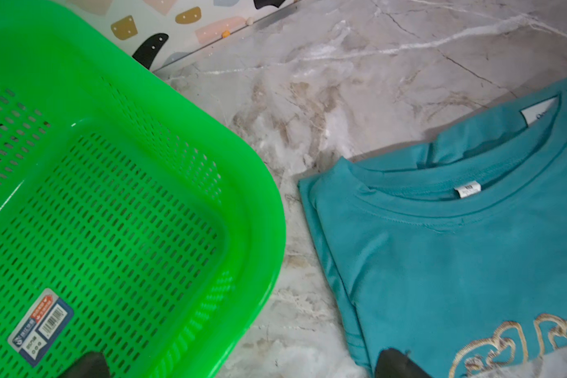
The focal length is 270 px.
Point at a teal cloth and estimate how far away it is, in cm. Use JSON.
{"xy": [472, 282], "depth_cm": 21.7}
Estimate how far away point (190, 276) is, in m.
0.238
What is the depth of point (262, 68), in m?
0.270
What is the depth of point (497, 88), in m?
0.259
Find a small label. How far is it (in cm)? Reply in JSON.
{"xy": [46, 319], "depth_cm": 23.6}
